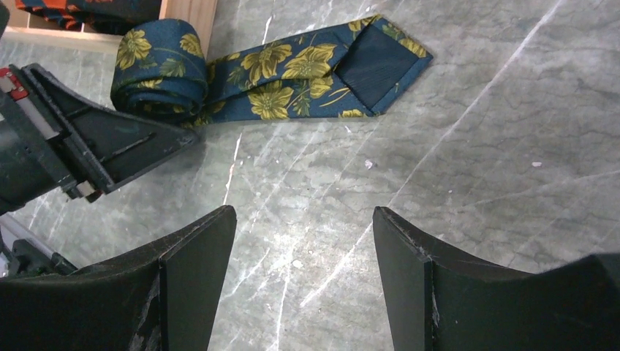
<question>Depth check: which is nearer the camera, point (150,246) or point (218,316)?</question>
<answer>point (150,246)</answer>
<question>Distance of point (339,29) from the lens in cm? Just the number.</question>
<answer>22.2</answer>
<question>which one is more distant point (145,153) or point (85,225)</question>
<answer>point (85,225)</answer>
